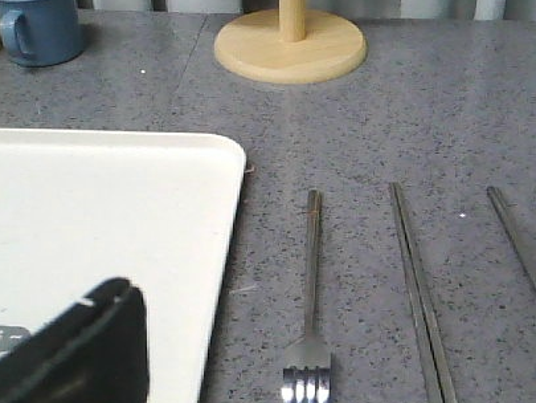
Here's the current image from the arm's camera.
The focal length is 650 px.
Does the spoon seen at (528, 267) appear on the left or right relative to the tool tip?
The answer is right.

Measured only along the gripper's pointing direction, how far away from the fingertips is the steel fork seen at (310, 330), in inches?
7.8 inches from the fingertips.

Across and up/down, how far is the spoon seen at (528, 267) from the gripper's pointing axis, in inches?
To center the spoon seen at (528, 267) on the tool axis, the gripper moves 4.3 inches to the right and 5.6 inches down.

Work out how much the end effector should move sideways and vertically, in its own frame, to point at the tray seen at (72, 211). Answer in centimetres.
To center the tray seen at (72, 211) on the tool axis, the gripper moves 18.4 centimetres to the left and 12.3 centimetres down.

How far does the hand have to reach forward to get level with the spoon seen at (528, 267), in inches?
10.0 inches or so.

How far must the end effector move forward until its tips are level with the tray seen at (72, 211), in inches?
About 11.3 inches, forward only.

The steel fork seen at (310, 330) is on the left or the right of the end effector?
Left.

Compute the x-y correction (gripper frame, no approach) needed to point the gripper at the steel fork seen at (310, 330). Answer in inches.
Aligning the claw with the steel fork seen at (310, 330) in the gripper's own frame takes 0.9 inches to the left and 5.9 inches down.

